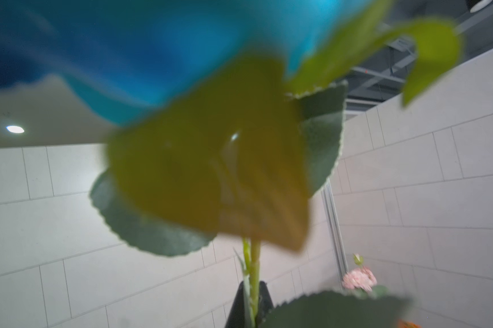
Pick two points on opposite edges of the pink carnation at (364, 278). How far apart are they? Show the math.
Actual span ≈ 9.1 cm
Endpoints: (344, 276), (376, 280)
Span in the image = √((376 - 344)² + (280 - 276)²) = 32 px
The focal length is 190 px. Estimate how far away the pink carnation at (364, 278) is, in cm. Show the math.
Depth = focal length × actual span / span in the image = 190 × 9.1 / 32 = 54.0 cm
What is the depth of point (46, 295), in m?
0.408
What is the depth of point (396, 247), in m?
0.654
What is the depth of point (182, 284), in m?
0.524
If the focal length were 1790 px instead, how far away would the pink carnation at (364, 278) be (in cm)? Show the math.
Depth = focal length × actual span / span in the image = 1790 × 9.1 / 32 = 509.0 cm
